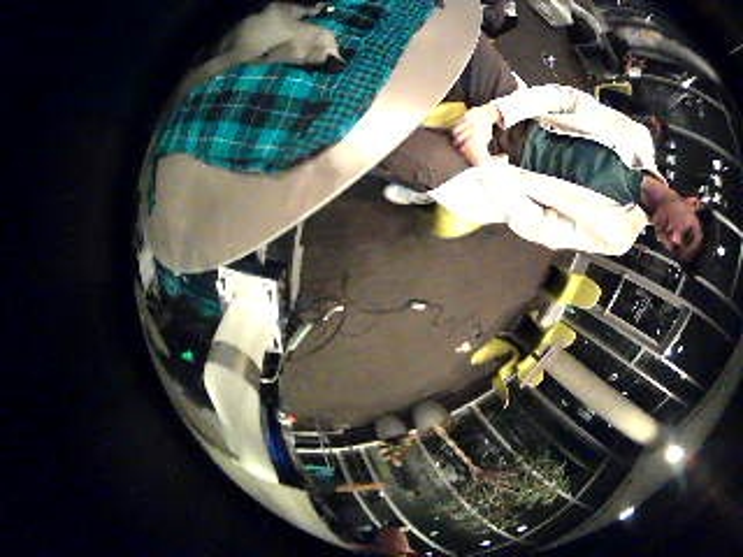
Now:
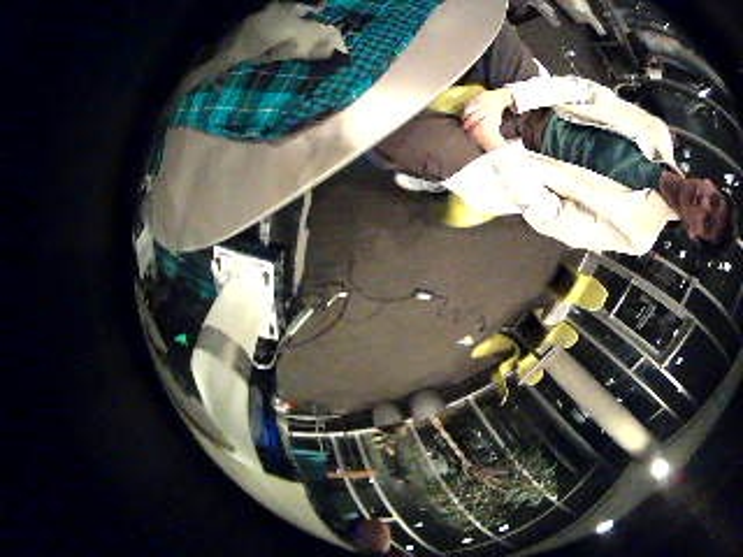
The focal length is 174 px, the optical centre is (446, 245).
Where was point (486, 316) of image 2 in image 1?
[482, 322]
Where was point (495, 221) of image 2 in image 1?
[482, 230]
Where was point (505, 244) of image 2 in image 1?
[495, 250]
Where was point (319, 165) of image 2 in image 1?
[318, 195]
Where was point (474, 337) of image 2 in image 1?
[472, 344]
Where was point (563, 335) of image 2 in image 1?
[560, 335]
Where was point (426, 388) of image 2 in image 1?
[427, 398]
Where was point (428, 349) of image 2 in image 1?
[427, 358]
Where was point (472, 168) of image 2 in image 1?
[457, 181]
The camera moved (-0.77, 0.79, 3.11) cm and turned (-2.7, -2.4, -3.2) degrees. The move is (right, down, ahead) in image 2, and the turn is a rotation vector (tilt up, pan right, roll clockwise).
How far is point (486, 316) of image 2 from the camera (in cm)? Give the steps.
Match in image 1: (482, 322)
Lens distortion: small
Corrected for the turn = (482, 322) rotated by (2.7, 2.4, 3.2) degrees = (485, 315)
Parallax in x = 485 - 486 = -1 px, too small to triangulate
Depth ~ 189.5 cm
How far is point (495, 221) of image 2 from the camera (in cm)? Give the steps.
Match in image 1: (482, 230)
Lens distortion: small
Corrected for the turn = (482, 230) rotated by (2.7, 2.4, 3.2) degrees = (491, 224)
Parallax in x = 491 - 495 = -4 px, too small to triangulate
Depth ~ 134.2 cm
